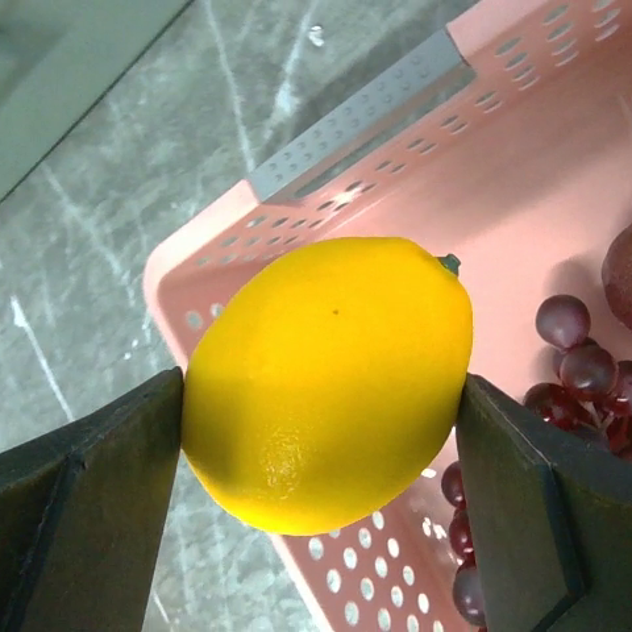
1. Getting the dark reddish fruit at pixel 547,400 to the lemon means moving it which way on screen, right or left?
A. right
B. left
B.
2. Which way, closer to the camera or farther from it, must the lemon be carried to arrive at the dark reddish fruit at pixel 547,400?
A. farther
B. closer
A.
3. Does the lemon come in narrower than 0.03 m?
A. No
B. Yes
A.
